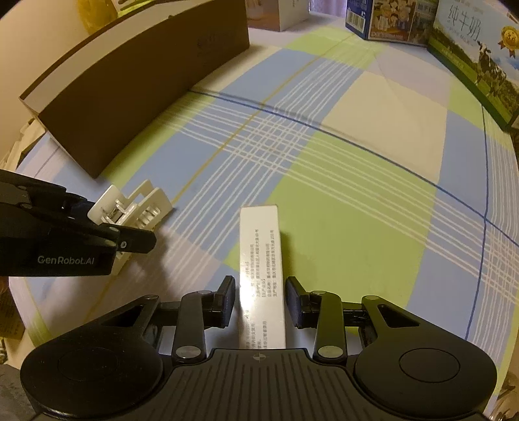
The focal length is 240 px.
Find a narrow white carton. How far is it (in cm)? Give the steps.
Pixel: (261, 275)
Edge pixels: (239, 277), (283, 276)
Apparent size = √((283 − 239)² + (277 − 276)²) = 44 px
Actual size ≈ 2.3 cm
Depth = focal length × actual size / apparent size = 240 × 2.3 / 44 = 12.5 cm
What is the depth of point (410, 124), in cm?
24.1
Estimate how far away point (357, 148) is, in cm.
22.9
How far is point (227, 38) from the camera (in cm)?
29.3
